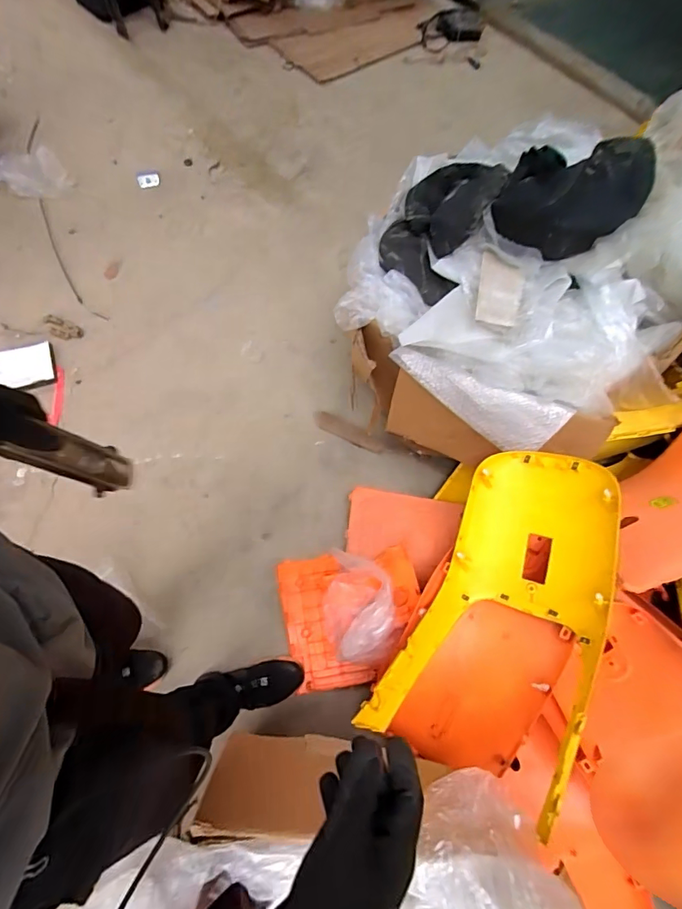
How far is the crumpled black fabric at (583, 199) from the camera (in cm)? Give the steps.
Endpoints: (491, 204), (645, 203)
Actual span ≈ 33.8 cm
Span in the image = √((645 - 491)² + (204 - 203)²) = 154 px
Focal length ≈ 450 px
Depth = focal length · actual span / span in the image = 450 · 33.8 / 154 = 98.8 cm
